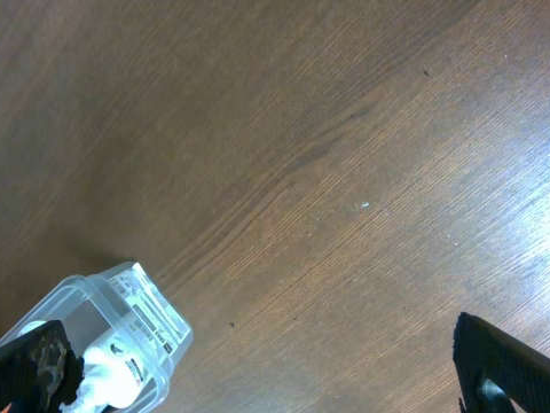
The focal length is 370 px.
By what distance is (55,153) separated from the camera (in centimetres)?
39.6

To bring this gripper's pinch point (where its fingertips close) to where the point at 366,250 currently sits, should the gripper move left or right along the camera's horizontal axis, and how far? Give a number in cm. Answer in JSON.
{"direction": "right", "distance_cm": 9.3}

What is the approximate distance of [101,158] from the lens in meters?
0.388

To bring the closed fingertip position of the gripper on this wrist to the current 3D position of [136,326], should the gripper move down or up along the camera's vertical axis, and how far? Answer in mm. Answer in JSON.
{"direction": "down", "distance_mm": 73}

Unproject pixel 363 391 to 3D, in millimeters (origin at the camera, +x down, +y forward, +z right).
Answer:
(186, 380, 89)

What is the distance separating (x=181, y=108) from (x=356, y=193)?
0.190 m

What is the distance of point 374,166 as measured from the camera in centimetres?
34.6

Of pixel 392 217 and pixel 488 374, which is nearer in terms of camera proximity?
pixel 488 374

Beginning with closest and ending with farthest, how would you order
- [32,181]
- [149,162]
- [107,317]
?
1. [107,317]
2. [149,162]
3. [32,181]

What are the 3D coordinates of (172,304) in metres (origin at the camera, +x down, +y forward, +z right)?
(0.107, 0.399, -0.112)

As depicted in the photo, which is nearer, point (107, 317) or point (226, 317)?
point (107, 317)

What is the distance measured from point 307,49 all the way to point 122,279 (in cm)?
27.7

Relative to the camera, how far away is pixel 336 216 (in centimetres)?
35.8

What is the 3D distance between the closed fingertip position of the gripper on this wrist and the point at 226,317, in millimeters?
312

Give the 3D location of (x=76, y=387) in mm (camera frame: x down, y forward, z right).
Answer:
(45, 89, -50)

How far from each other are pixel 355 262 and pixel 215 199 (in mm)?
150

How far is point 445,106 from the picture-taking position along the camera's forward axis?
330mm

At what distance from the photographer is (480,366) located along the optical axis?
0.082 metres

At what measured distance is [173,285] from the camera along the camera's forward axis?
396 millimetres

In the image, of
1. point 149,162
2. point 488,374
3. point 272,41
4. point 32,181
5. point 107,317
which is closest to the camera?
point 488,374

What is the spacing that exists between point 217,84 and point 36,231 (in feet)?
0.901

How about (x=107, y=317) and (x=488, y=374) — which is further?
(x=107, y=317)

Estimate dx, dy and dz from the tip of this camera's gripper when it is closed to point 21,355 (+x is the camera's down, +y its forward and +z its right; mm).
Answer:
(-4, -23, -44)

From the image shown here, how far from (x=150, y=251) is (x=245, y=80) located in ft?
0.669

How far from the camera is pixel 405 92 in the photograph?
0.333 m

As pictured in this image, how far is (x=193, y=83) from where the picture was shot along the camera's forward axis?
360 millimetres

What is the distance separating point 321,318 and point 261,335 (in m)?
0.066
